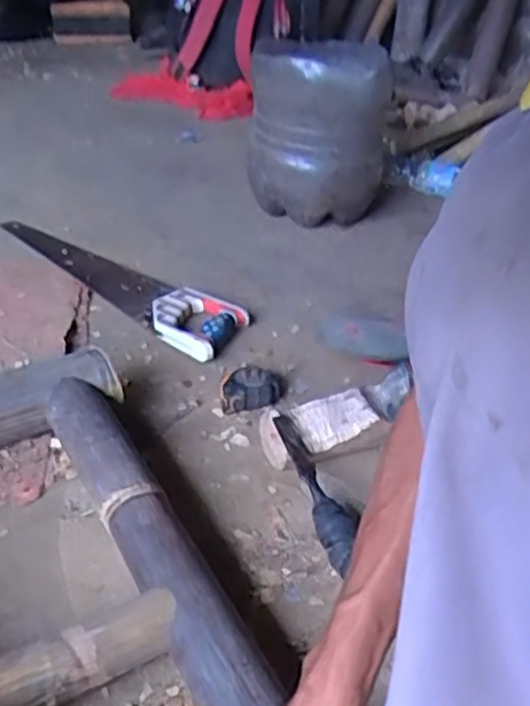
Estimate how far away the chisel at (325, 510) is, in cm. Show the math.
Edges: (281, 414), (345, 577)
Real size ≈ 17.4 cm
Apparent size = √((345 − 281)² + (577 − 414)²) = 175 px
Focal length ≈ 730 px
Depth = focal length × real size / apparent size = 730 × 17.4 / 175 = 72.6 cm
